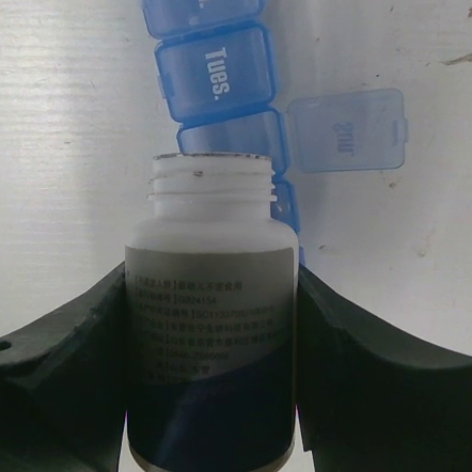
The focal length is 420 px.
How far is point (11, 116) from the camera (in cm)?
16.6
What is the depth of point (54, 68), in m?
0.159
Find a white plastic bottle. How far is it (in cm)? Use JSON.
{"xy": [211, 266], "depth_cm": 10.0}
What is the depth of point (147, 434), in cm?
10.7
